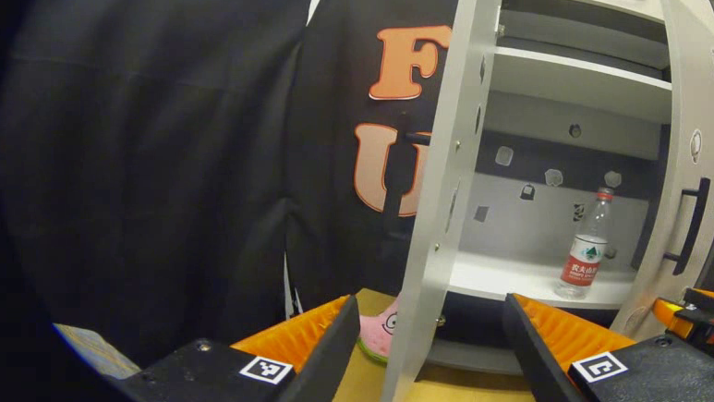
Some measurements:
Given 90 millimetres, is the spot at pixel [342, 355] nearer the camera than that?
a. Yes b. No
b. No

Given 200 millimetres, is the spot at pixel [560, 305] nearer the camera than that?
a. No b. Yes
a. No

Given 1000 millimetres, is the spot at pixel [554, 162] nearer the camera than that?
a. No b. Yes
b. Yes

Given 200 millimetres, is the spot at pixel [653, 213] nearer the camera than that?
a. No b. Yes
a. No

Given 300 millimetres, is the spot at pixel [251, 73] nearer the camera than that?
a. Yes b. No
b. No

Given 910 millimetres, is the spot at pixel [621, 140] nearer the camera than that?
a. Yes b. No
a. Yes

